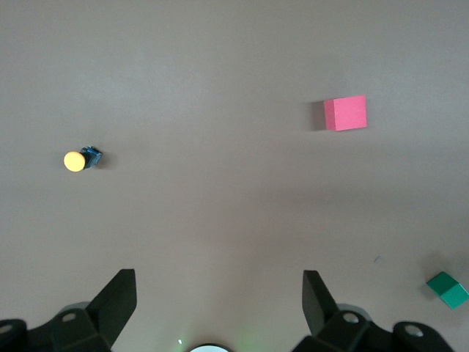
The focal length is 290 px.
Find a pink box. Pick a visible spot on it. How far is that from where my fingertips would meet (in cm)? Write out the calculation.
Where the fingertips would meet: at (218, 286), depth ~ 16.4 cm
Pink box: at (346, 113), depth ~ 53.2 cm
Ahead = object depth - fingertip depth = 53.2 - 16.4 = 36.8 cm
Right of the fingertips ~ 21.6 cm
Down from the fingertips ~ -18.6 cm
Straight-line distance = sqrt(ahead**2 + right**2 + down**2) = sqrt(36.8**2 + 21.6**2 + (-18.6)**2) = 46.5 cm
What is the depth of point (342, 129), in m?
0.54
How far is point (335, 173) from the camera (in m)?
0.62
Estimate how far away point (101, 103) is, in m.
0.59
